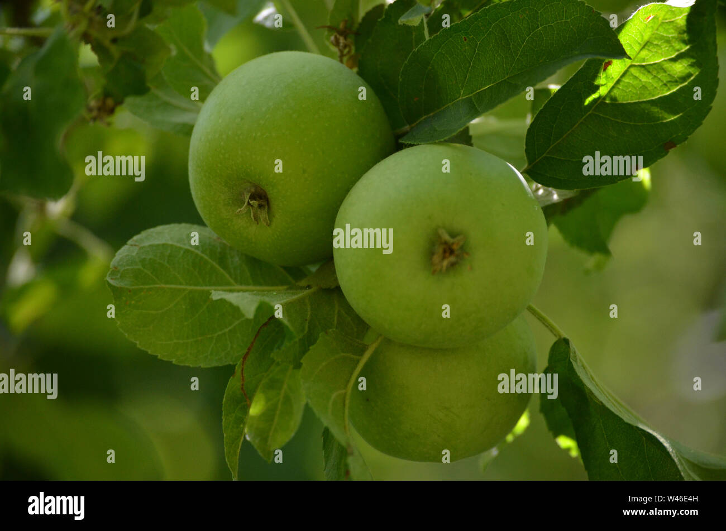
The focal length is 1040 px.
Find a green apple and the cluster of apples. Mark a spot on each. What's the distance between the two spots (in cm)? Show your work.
Green apple: pixel (285, 153), depth ≈ 32.8 cm
Cluster of apples: pixel (433, 266), depth ≈ 30.7 cm
Offset in the image plane ≈ 5.8 cm
Depth offset = 32.8 − 30.7 = 2.1 cm
Total distance = √(offset in the image plane² + depth offset²) = √(5.8² + 2.1²) = 6.2 cm
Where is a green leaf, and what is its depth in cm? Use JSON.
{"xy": [183, 295], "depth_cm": 35.8}
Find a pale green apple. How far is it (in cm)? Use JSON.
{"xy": [440, 245], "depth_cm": 30.5}
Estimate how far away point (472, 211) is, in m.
0.308
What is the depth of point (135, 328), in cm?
35.5
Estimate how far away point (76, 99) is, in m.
0.364
